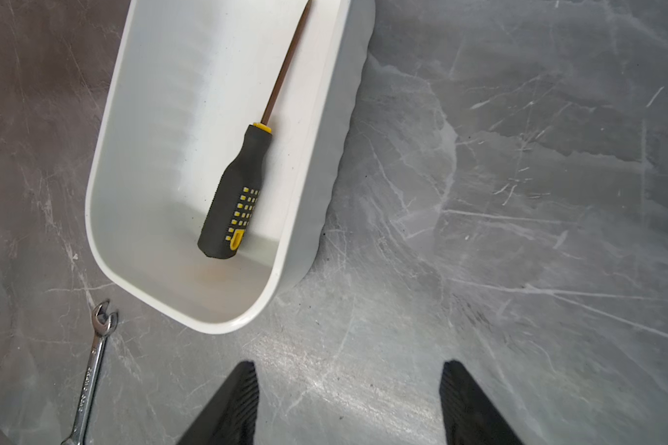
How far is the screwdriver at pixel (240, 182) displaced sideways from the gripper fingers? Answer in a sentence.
The lateral offset of the screwdriver at pixel (240, 182) from the gripper fingertips is 8 cm to the left.
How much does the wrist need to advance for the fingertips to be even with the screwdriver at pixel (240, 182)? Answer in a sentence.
The remaining forward travel before the fingers are even with the screwdriver at pixel (240, 182) is 14 cm.
